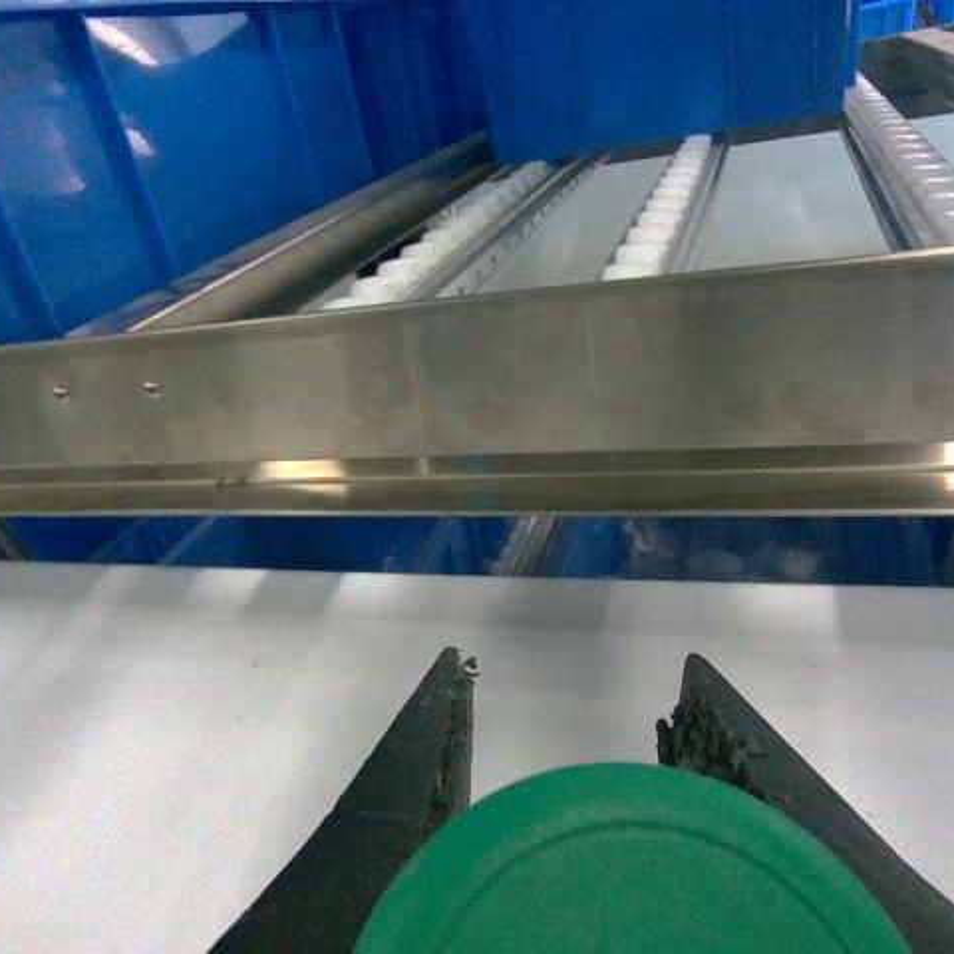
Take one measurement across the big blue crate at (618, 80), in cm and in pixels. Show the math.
Physical size ≈ 31.2 cm
Edge pixels: (483, 80), (847, 80)
Size in the image = 847 - 483 = 364 px
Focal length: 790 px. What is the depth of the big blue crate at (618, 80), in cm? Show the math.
Depth = focal length * physical size / size in the image = 790 * 31.2 / 364 = 67.7 cm
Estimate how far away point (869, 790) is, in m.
0.30
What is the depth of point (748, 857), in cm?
6.3
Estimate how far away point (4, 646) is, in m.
0.49
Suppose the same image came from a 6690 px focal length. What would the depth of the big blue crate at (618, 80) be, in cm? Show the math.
Depth = focal length * physical size / size in the image = 6690 * 31.2 / 364 = 573.4 cm
